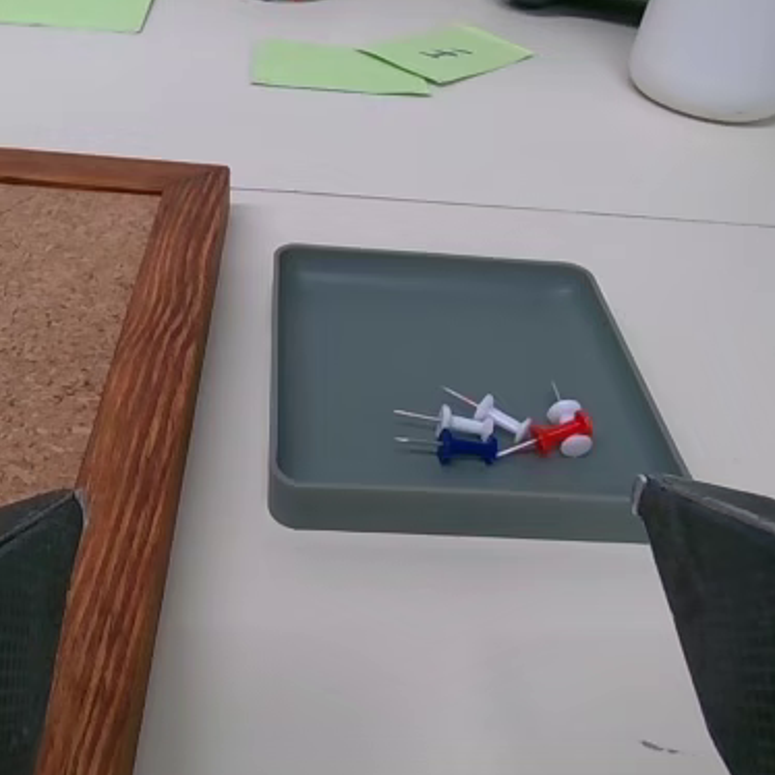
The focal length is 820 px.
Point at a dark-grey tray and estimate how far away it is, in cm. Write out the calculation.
Pixel: (380, 330)
Edges: (273, 385), (652, 400)
Size in pixels = √((652 − 273)² + (400 − 385)²) = 379 px
Physical size ≈ 9.5 cm
Distance from the camera = focal length × physical size / size in pixels = 820 × 9.5 / 379 = 20.6 cm
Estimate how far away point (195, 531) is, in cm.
17.0
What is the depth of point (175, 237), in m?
0.224
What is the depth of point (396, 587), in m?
0.166
